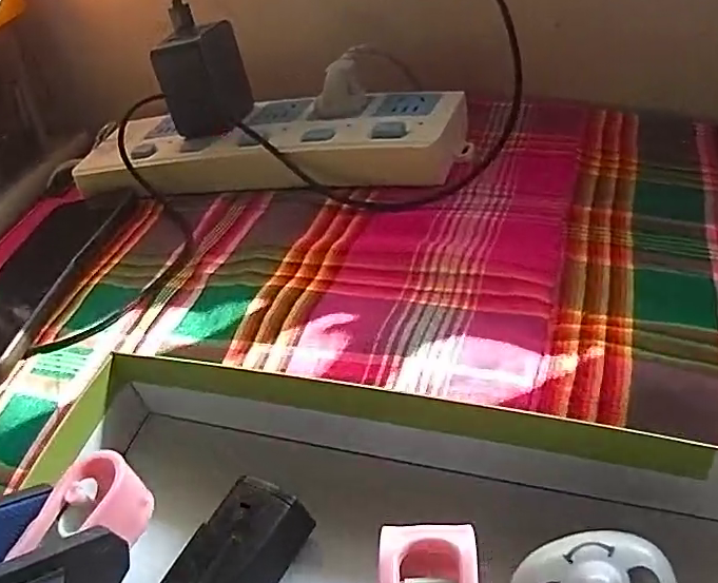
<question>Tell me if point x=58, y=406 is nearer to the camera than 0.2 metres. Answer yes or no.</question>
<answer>No</answer>
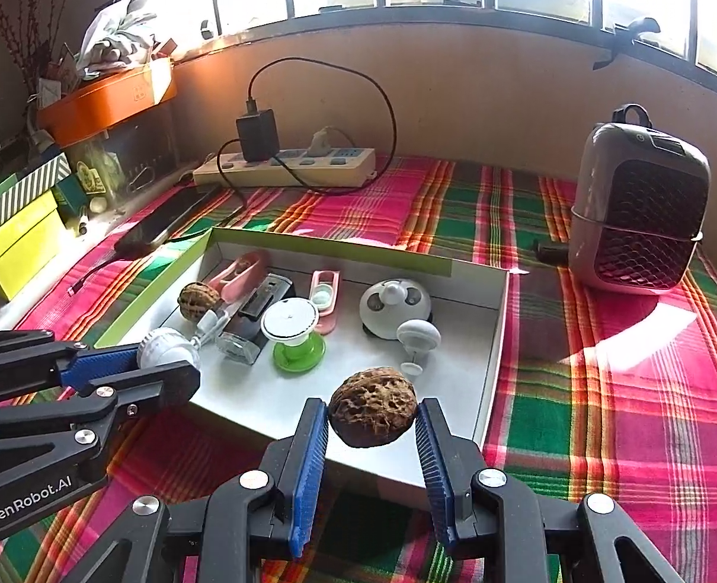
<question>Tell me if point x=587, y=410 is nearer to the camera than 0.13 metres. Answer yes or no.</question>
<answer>No</answer>
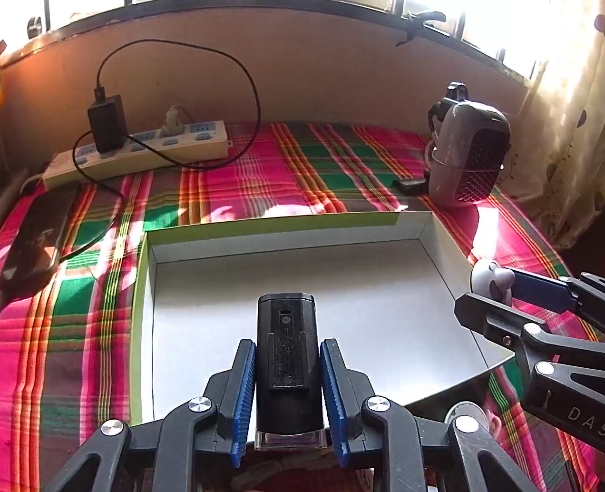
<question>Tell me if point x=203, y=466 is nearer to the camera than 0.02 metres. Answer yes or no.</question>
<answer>No</answer>
